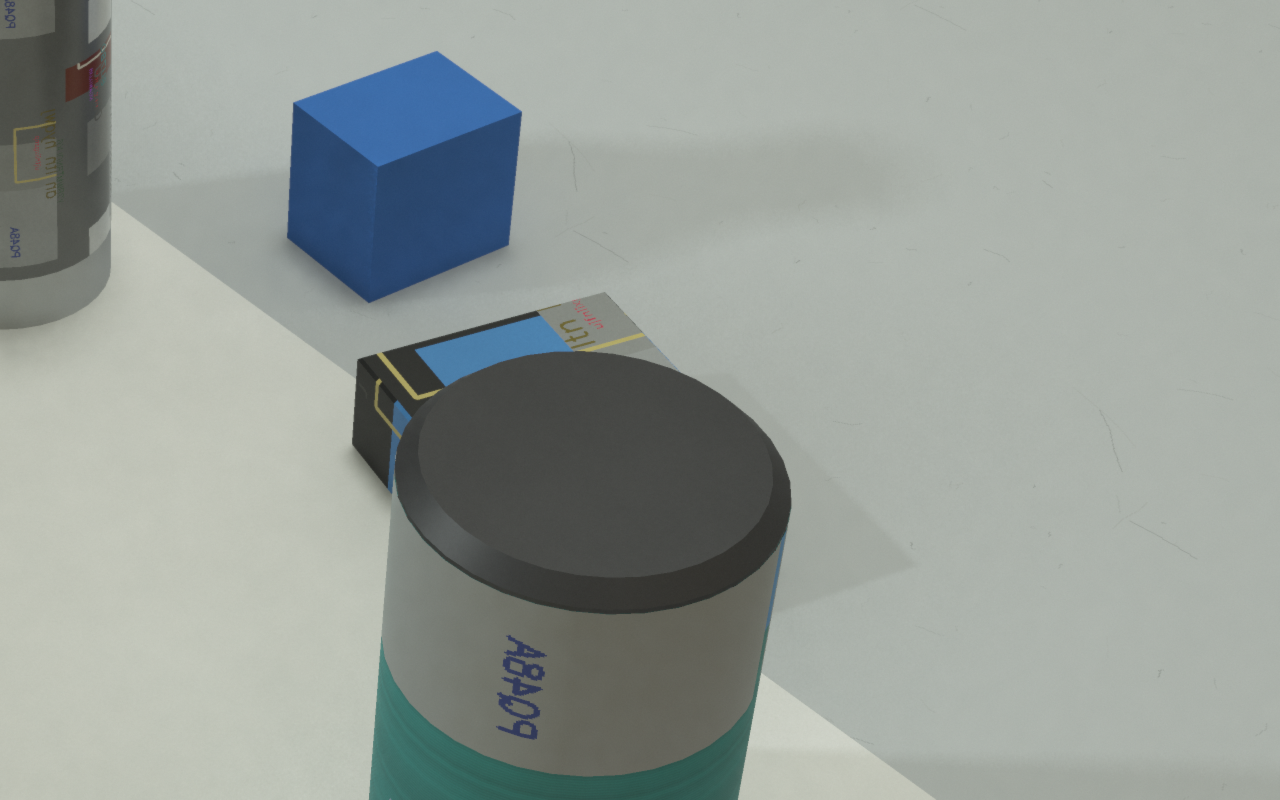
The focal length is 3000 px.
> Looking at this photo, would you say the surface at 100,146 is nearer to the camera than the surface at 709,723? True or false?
False
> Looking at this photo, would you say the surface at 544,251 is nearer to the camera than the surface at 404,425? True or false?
False
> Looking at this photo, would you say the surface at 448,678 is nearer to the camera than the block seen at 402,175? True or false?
True
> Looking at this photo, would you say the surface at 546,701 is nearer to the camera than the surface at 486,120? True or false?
True
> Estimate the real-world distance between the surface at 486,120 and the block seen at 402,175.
1.1 in
